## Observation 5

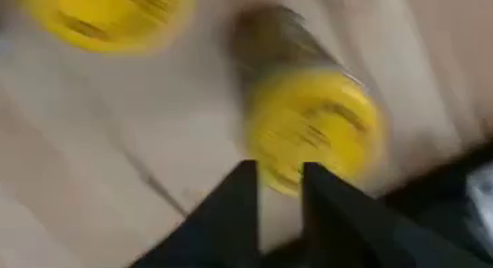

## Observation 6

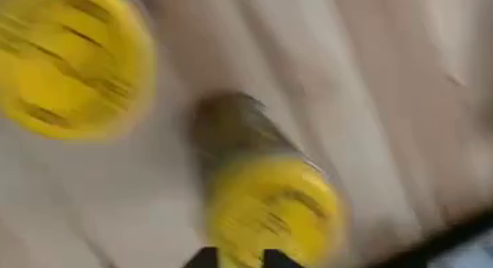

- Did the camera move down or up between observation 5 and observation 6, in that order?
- up
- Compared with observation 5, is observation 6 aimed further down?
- no
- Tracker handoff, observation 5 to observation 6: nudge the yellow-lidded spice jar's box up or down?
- down
